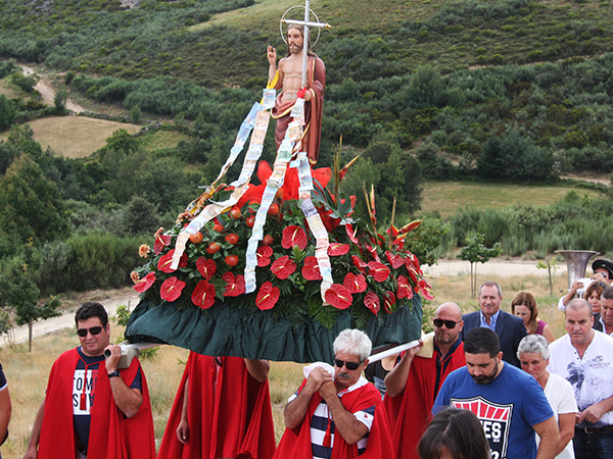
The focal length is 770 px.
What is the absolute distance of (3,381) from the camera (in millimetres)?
5591

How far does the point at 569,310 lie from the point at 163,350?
1259 centimetres

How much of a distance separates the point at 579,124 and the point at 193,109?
3015 cm

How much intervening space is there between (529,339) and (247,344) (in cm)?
194

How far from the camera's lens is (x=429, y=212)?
42567mm

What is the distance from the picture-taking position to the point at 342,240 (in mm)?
5201

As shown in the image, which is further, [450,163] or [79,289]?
[450,163]

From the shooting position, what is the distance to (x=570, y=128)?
5390cm

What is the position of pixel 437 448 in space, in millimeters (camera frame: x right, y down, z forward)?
(558, 932, 3243)

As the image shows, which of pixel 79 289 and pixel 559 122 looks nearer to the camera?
pixel 79 289

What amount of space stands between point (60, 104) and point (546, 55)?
41960mm

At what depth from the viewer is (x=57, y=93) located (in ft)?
236

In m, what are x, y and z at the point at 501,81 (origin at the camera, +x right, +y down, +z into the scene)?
(15.20, -11.61, 60.11)

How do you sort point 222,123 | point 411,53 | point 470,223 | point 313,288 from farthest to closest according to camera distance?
point 411,53 → point 222,123 → point 470,223 → point 313,288

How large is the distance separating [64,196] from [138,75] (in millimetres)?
29432

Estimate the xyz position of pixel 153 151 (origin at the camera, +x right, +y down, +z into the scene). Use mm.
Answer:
(-11334, -5798, 58203)

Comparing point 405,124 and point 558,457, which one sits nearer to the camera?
point 558,457

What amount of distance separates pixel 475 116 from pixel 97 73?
1576 inches

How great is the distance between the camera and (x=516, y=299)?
7.17 m

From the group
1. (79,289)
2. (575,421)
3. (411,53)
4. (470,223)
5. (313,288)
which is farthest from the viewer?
(411,53)

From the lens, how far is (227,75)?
70288 millimetres

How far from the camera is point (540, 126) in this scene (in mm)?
54392

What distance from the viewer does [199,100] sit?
2562 inches
